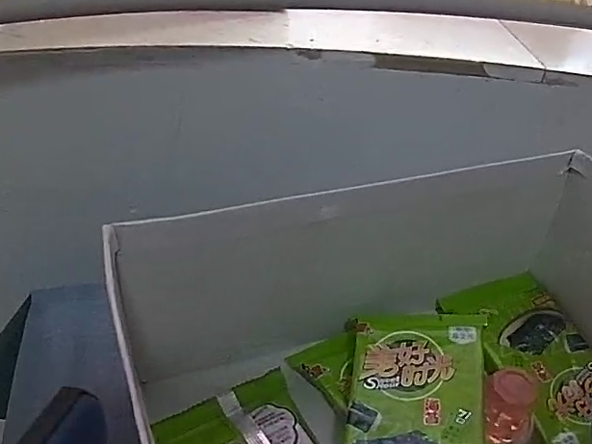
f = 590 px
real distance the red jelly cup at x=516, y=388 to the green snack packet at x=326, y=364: 10.7 cm
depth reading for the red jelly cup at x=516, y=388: 29.2 cm
